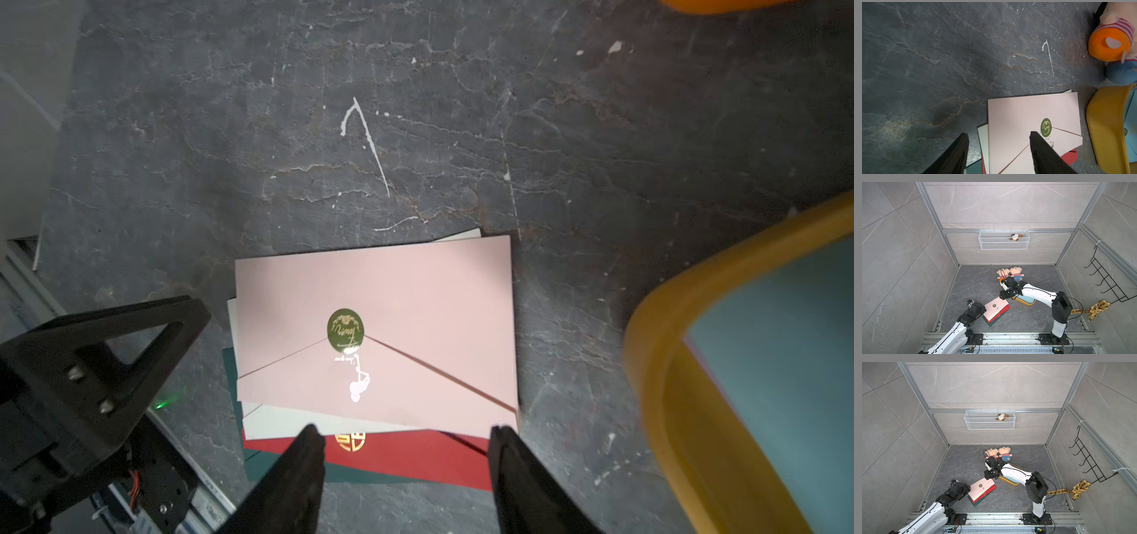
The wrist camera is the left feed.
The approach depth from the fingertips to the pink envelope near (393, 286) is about 111 mm.
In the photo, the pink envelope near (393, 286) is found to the left of the gripper.
